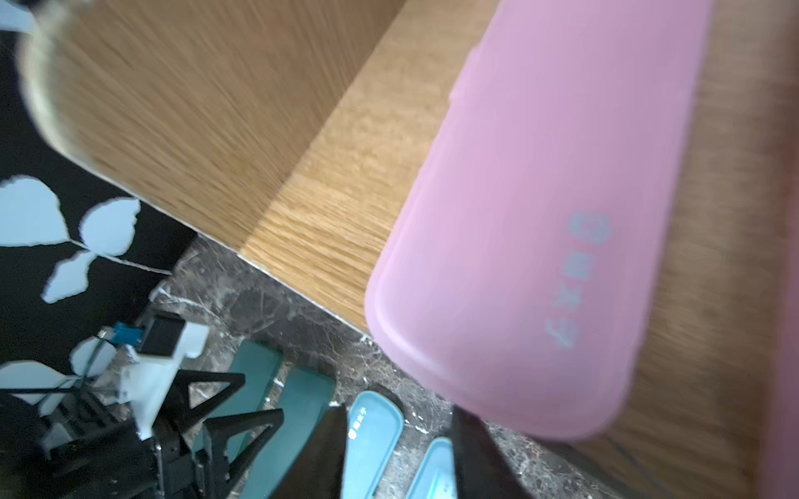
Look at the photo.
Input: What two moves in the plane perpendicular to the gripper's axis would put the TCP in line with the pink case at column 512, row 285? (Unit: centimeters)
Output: The gripper should go 3.6 cm to the right and 4.0 cm up.
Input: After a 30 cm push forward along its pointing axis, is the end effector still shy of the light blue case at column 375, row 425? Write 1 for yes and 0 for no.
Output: 0
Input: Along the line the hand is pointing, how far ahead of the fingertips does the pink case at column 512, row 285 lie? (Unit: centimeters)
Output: It's 1.3 cm.
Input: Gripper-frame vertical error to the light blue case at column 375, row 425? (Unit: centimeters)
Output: It's 26.7 cm down in the gripper's frame.
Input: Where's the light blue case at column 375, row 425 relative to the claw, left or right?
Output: Left, that's it.
